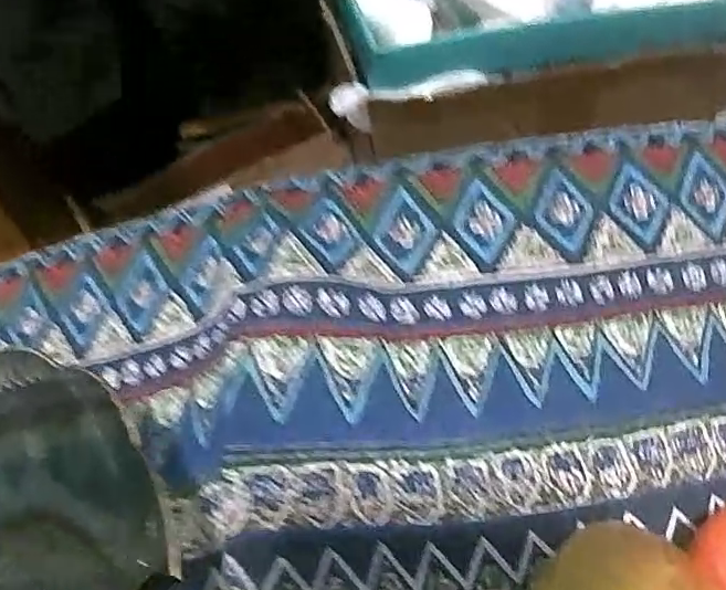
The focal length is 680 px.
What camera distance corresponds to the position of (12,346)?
32.4 centimetres

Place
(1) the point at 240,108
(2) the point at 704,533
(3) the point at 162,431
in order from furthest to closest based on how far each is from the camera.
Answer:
(1) the point at 240,108 → (3) the point at 162,431 → (2) the point at 704,533

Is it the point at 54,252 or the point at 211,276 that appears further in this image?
the point at 54,252

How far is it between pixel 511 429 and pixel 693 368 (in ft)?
0.272

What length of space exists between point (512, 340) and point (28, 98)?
0.456 meters

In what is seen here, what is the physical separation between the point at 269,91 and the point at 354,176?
523 millimetres

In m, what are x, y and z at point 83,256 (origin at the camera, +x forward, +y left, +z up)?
(0.339, 0.149, 0.023)

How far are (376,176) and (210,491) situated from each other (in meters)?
0.162

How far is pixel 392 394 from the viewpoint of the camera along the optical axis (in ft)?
0.844

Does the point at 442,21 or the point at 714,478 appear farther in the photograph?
the point at 442,21

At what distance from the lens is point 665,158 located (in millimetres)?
300

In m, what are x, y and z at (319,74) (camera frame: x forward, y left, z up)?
(0.767, 0.056, 0.258)

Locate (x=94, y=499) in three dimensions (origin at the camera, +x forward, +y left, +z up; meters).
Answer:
(0.250, 0.111, -0.078)

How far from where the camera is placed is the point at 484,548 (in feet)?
0.718

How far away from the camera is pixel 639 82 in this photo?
48.8 centimetres

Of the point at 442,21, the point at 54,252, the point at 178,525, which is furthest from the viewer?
the point at 442,21

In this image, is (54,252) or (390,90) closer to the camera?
(54,252)

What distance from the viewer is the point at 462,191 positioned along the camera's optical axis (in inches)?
12.09

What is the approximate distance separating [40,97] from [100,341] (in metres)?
0.304

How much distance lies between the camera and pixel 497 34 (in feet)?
1.441

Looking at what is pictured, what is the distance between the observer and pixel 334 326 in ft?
0.884

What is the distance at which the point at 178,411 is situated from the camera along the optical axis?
27.9 cm

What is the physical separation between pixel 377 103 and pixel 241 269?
0.232 meters
